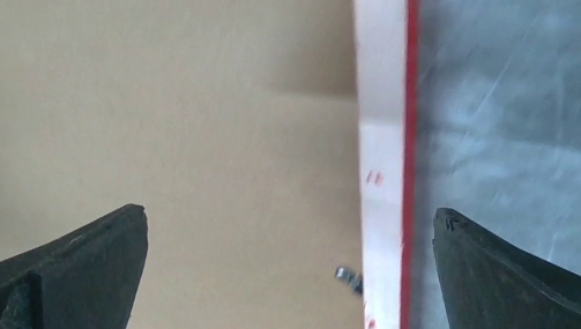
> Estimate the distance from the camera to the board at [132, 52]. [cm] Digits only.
21.3
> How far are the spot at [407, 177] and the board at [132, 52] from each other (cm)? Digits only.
12.5
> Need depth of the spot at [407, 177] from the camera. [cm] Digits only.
18.5
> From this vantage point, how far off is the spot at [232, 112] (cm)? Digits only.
20.8
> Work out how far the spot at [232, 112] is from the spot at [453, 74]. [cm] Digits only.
9.0
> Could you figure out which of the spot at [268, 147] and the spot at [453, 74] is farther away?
spot at [268, 147]
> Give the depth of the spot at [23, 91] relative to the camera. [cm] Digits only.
24.8
